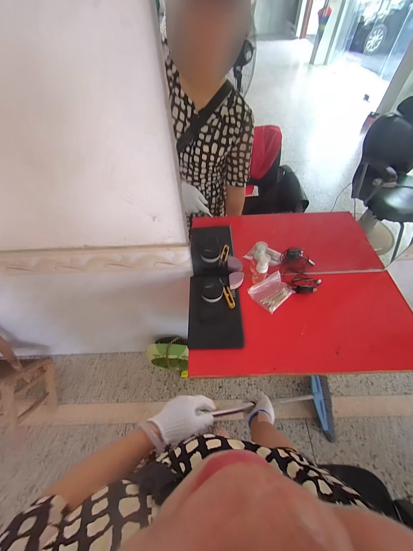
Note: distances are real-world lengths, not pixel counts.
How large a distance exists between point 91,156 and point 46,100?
90 mm

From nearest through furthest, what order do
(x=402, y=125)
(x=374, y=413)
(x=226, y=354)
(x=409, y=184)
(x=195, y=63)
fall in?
(x=226, y=354) → (x=195, y=63) → (x=374, y=413) → (x=402, y=125) → (x=409, y=184)

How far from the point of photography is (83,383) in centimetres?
128.5

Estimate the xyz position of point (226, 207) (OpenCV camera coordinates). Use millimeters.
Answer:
(96, -319, 1003)

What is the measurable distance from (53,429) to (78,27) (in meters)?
1.57

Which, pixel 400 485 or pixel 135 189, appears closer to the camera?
pixel 135 189

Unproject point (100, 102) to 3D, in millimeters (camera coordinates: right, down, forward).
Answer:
(-163, -265, 328)

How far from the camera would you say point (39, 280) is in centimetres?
74.5

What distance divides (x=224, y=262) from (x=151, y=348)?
659 mm

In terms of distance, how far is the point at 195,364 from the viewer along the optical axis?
55.2 cm

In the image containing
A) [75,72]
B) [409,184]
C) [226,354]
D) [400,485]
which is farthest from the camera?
[409,184]

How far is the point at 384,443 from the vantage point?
104.9cm

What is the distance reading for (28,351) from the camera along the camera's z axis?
1.33m

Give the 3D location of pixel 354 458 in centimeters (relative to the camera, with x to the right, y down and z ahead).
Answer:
(70.6, 87.6, 102.6)

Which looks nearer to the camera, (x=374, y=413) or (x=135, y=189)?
(x=135, y=189)

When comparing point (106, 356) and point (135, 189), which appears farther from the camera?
point (106, 356)

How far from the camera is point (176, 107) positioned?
0.72 metres

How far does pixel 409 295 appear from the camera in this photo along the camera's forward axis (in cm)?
148.9

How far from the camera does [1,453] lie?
1.09 m

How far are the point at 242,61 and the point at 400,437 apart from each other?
2.50 meters

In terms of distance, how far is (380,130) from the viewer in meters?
1.36

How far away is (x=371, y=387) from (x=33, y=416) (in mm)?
1871

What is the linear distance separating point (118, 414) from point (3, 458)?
560 millimetres
